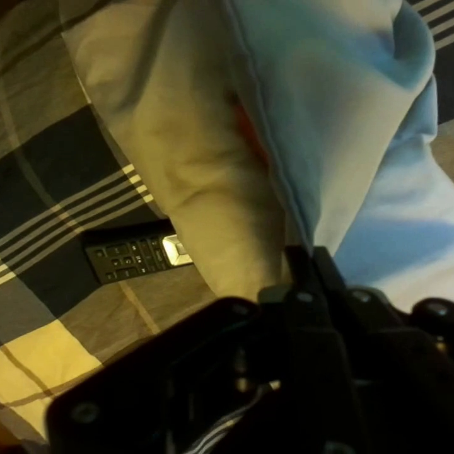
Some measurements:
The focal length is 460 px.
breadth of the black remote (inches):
1.9
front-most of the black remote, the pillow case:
pillow case
